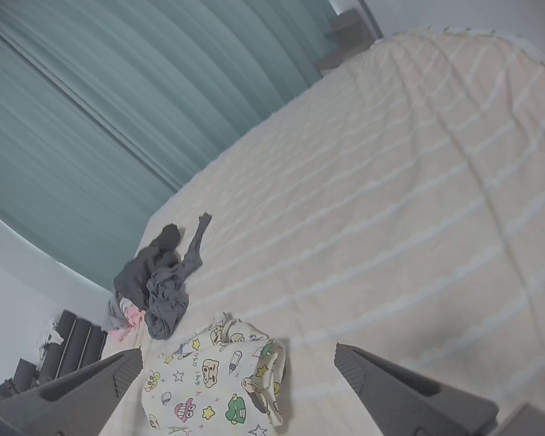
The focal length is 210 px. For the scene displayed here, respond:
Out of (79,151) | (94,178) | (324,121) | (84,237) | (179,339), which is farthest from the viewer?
(84,237)

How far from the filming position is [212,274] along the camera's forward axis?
20.20 inches

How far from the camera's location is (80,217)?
139.0cm

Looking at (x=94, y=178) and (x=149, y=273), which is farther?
(x=94, y=178)

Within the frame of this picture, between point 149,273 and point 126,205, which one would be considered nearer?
point 149,273

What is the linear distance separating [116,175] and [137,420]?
163.3cm

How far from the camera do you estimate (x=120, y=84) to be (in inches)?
40.67

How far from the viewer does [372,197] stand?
1.284ft

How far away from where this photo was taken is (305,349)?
0.891 feet

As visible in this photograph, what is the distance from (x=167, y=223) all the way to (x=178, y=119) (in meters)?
0.77

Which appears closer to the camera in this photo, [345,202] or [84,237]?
[345,202]

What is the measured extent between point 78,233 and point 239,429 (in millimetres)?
2203

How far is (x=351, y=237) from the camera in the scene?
35.9cm

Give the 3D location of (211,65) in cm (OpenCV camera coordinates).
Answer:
(-35.1, -101.5, 117.0)

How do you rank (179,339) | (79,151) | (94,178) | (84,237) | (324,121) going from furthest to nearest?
(84,237) > (94,178) > (79,151) > (324,121) > (179,339)

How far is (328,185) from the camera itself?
0.48 metres

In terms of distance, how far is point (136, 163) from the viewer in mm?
1336

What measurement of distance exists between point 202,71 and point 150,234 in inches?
44.03

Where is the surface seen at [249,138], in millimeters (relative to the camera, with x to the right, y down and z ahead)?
(-116, -437, 1110)

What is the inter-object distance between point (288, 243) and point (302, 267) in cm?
7.7

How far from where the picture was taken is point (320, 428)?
0.18m

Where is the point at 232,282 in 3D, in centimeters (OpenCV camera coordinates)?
(-8.8, 14.6, 45.2)

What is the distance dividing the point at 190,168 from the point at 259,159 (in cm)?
89.4
